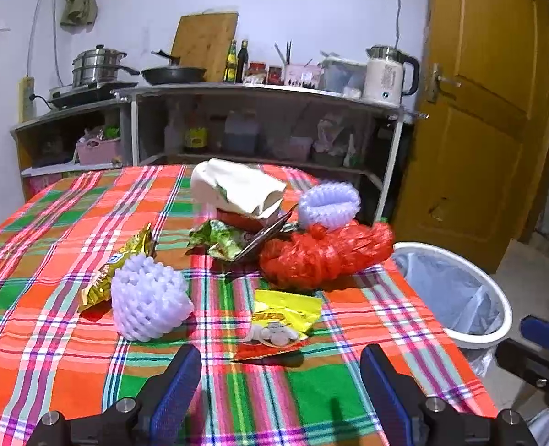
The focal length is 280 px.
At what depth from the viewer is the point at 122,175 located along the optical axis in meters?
0.516

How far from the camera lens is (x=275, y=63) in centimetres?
124.7

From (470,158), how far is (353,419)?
1.341 m

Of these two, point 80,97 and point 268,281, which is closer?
point 268,281

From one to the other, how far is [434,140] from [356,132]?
1.293ft

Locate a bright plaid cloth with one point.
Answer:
(34, 343)

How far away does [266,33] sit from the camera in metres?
1.183

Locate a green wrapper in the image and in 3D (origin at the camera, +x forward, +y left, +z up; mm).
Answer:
[217, 239], at (259, 53, -14)

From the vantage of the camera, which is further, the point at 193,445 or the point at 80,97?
the point at 80,97

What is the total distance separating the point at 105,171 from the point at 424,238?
51.86 inches

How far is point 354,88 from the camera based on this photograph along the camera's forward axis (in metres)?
1.084

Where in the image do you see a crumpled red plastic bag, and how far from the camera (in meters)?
(326,251), 0.234 meters

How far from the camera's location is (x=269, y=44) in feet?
3.962

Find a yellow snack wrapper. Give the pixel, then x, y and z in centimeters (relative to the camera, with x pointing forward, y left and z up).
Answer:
(283, 314), at (17.8, -0.6, -6.0)

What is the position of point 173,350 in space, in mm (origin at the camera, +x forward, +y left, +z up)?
(170, 71, -85)

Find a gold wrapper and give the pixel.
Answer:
(116,265)

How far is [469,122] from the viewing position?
3.247 ft

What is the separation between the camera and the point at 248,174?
293 millimetres

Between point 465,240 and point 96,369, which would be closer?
point 96,369

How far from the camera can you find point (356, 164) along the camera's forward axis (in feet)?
4.333

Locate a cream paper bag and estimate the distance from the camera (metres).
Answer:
(239, 189), 0.266 metres

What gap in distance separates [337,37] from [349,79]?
0.339m

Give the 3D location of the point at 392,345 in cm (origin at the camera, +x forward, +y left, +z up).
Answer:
(19.0, -9.3, -9.3)
